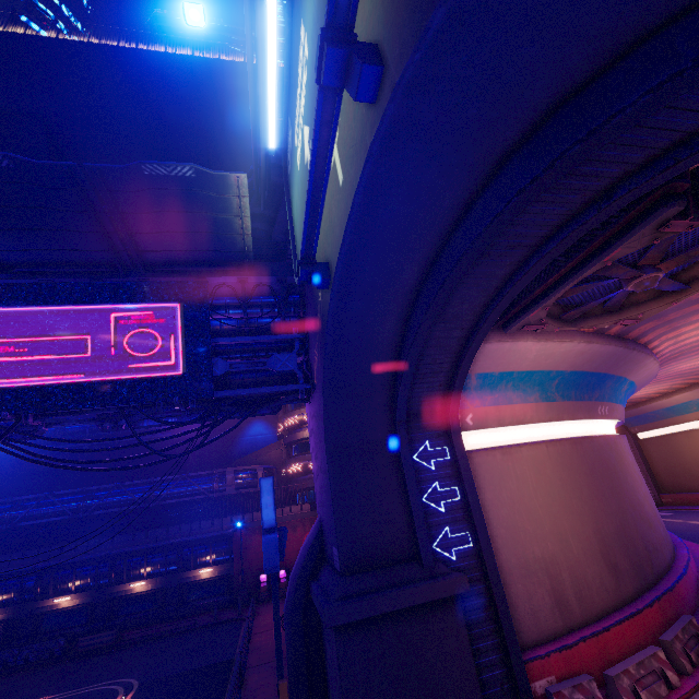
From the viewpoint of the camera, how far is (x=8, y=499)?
1072 inches

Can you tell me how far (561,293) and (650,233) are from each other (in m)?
2.28

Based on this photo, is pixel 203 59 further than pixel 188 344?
Yes

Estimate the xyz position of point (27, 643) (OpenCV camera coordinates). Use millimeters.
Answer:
(-23209, 21239, 25219)

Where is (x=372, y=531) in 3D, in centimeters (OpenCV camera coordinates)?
(76, 591, 1137)

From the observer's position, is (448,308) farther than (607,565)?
No

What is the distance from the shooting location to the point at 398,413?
40.9 ft

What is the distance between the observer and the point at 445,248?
852 cm

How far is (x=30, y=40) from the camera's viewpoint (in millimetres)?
55969

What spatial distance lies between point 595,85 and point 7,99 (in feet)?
274

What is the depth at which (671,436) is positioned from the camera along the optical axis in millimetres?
40062

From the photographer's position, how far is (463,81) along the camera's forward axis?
454 centimetres

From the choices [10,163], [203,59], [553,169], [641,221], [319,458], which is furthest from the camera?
[203,59]

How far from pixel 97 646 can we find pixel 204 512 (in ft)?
33.0

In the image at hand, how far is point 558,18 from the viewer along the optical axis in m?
3.67

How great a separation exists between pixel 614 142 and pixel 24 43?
8769cm

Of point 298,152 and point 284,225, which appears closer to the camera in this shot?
point 298,152

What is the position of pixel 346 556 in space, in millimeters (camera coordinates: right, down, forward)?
(-85, 6472, 10930)

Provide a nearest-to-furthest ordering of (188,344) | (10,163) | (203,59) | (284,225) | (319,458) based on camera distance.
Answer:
(10,163) < (188,344) < (319,458) < (284,225) < (203,59)

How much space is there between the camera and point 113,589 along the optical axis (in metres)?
27.2

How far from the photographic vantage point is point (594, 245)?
7957 mm

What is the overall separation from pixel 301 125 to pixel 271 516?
8698mm

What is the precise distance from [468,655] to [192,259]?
15.6m
